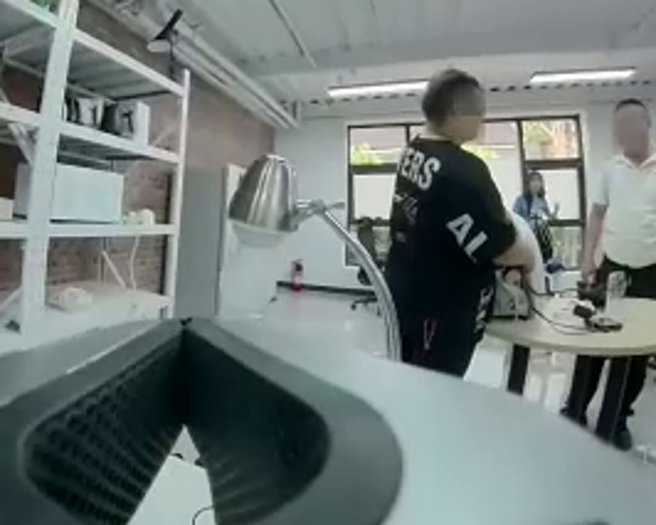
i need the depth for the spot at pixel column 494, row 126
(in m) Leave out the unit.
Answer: 5.722
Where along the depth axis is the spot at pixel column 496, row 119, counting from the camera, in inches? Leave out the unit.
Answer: 224.0
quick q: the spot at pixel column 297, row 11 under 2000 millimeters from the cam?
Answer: no
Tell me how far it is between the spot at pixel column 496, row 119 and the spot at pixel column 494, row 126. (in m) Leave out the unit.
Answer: 0.119
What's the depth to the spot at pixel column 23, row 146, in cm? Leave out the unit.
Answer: 109.9
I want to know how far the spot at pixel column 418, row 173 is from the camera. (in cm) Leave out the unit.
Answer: 140.9
